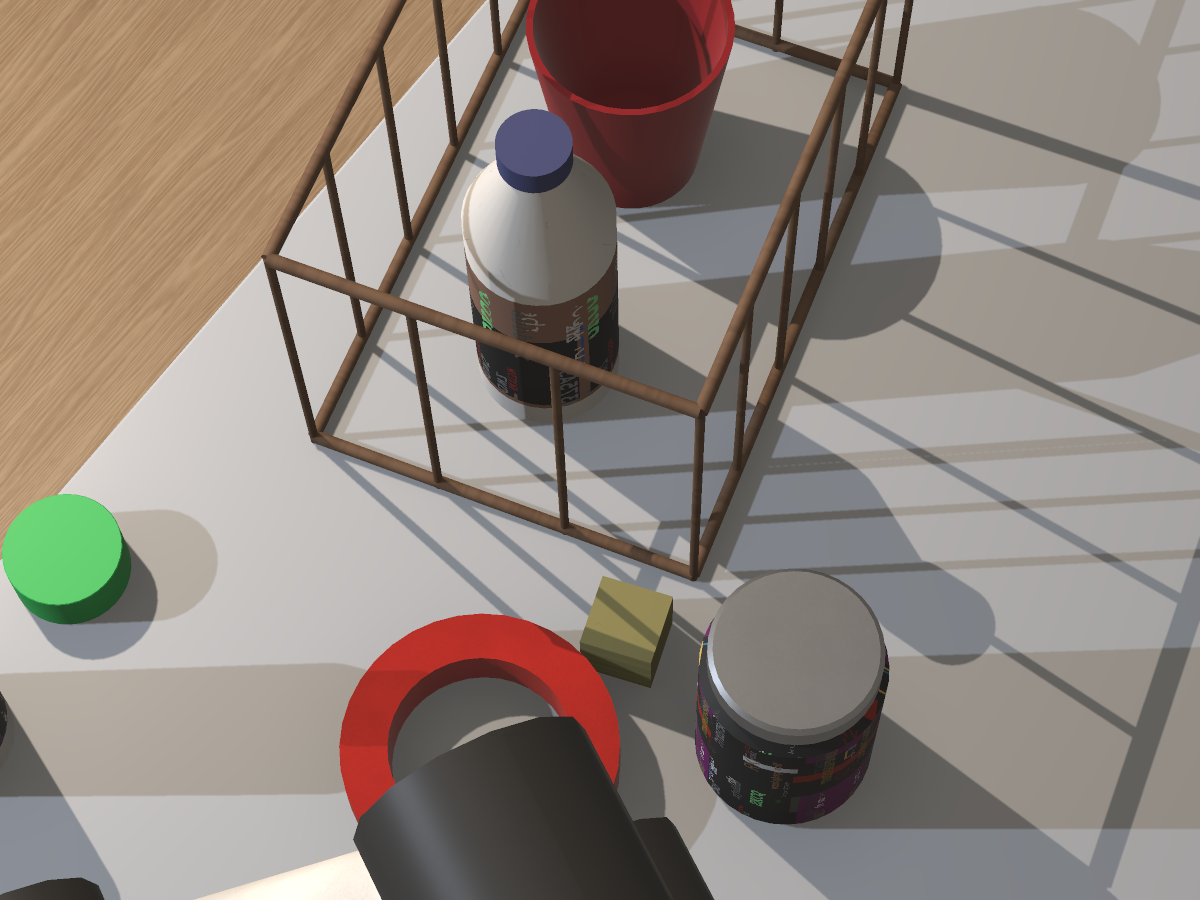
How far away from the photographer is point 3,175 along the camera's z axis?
2.12m

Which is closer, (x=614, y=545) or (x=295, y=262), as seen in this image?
(x=295, y=262)

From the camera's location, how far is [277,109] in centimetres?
214.3

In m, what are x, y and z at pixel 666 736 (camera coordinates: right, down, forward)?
(0.028, 0.120, 1.163)

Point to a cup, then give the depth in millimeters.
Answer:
[633,75], 1278 millimeters

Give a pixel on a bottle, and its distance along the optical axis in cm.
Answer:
[542, 265], 109.8 cm

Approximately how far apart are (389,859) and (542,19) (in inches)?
19.89

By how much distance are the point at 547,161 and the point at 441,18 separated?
146 mm

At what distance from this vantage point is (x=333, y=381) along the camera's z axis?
122.8 cm

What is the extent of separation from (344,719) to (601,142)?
0.27 meters

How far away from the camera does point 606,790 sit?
0.81 meters

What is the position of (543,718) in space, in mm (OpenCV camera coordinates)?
(-17, 79, 810)

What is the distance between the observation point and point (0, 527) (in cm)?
200.2

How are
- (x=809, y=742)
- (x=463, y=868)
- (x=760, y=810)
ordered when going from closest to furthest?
(x=463, y=868), (x=809, y=742), (x=760, y=810)

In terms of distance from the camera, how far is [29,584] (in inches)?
46.07

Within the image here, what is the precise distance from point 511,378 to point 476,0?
1.04 meters

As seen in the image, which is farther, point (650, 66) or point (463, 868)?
point (650, 66)

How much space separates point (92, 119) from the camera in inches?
84.33

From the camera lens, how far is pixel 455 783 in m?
0.79
